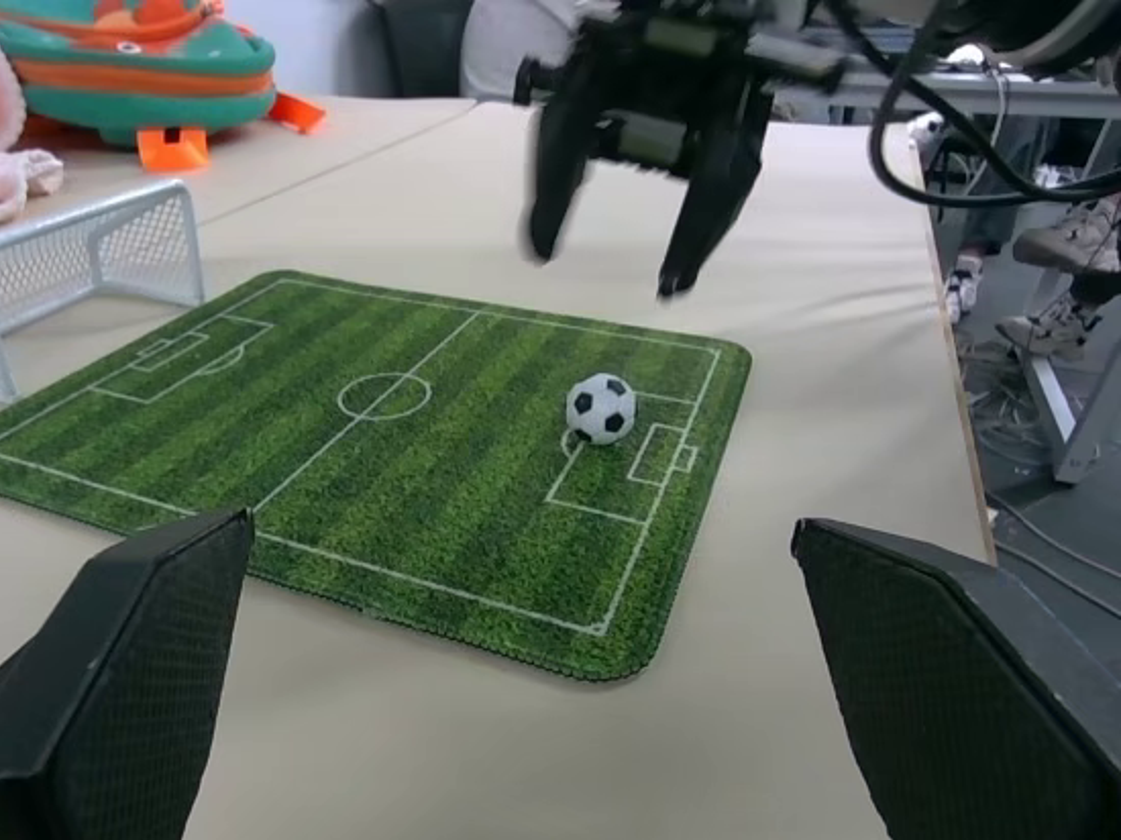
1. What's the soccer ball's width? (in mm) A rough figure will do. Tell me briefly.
About 23 millimetres across.
